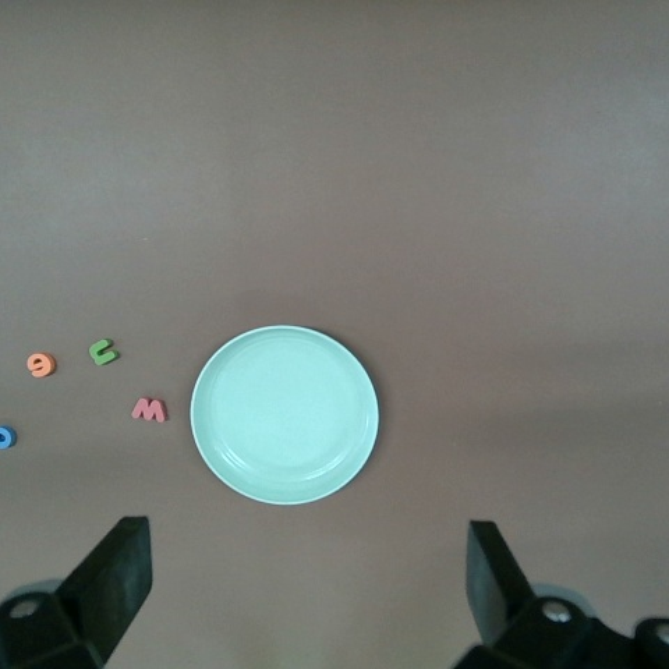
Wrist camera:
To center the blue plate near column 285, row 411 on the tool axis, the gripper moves 55 mm left and 71 mm down.
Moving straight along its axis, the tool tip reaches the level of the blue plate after 420 mm.
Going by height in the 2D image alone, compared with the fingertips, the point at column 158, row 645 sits lower.
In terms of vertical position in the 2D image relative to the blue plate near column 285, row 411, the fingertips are further down.
